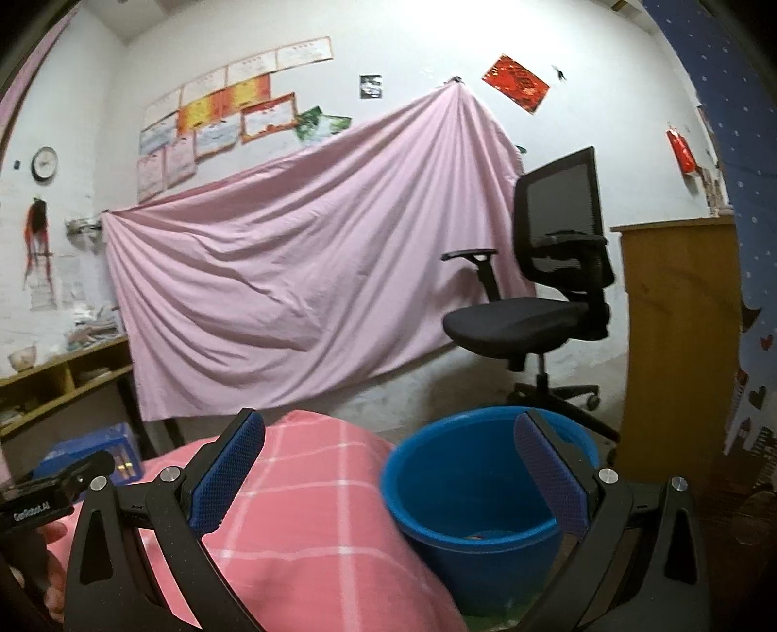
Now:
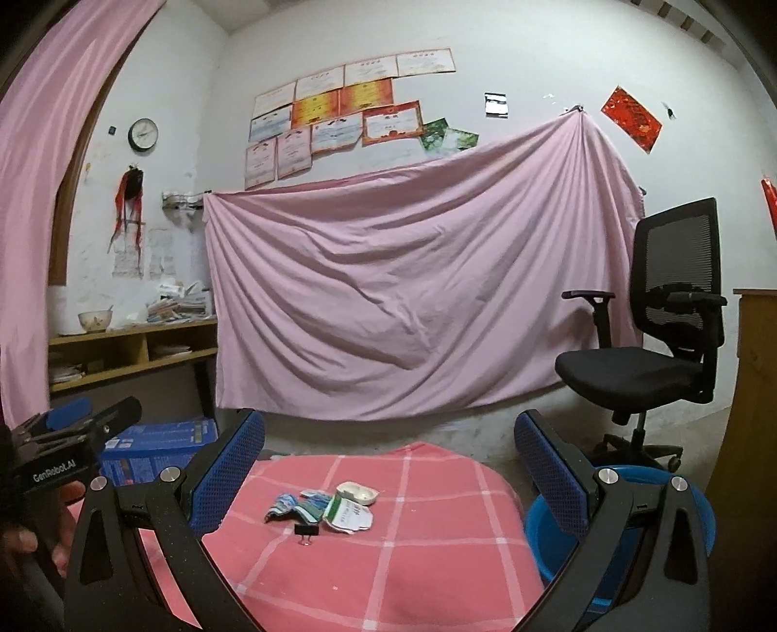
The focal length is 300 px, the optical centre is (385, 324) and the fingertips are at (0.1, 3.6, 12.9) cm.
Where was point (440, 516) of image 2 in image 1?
[298, 468]
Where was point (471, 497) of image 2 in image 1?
[330, 450]
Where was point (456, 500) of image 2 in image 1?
[316, 454]
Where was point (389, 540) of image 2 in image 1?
[252, 491]
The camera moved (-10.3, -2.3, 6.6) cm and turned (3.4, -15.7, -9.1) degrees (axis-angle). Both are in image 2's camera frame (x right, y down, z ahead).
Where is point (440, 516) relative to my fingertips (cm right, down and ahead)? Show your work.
In image 1: (298, 468)
Lens distortion: too large to triangulate
Depth by eye: about 27.3 cm
Right of the camera: about 5.9 cm
Down from the camera: about 20.7 cm
From the fingertips = (right, down, depth) - fingertips = (5.9, 20.7, 27.3) - (0.1, 3.6, 12.9) = (5.8, 17.1, 14.4) cm
Between the fingers? no
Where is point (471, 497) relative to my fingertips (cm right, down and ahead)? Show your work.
In image 1: (330, 450)
Lens distortion: too large to triangulate
Depth by eye: about 30.4 cm
Right of the camera: about 10.3 cm
Down from the camera: about 20.5 cm
From the fingertips = (right, down, depth) - fingertips = (10.3, 20.5, 30.4) - (0.1, 3.6, 12.9) = (10.2, 16.9, 17.5) cm
Between the fingers? no
